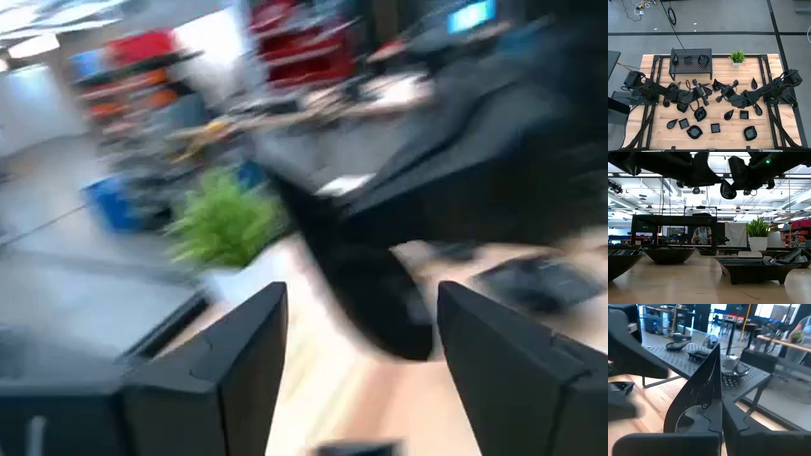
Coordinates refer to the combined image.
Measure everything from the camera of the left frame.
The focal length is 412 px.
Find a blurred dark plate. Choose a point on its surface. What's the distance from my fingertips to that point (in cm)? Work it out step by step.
Where the fingertips would meet: pixel (366, 303), depth ≈ 11.0 cm
Blurred dark plate: pixel (379, 304), depth ≈ 15.1 cm
Ahead = object depth - fingertip depth = 15.1 - 11.0 = 4.1 cm
Right of the fingertips ≈ 0.9 cm
Down from the fingertips ≈ 0.8 cm
Straight-line distance = √(ahead² + right² + down²) = √(4.1² + 0.9² + 0.8²) = 4.3 cm
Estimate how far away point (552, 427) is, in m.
0.060
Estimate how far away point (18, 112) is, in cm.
407.4
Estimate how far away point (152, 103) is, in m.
2.646
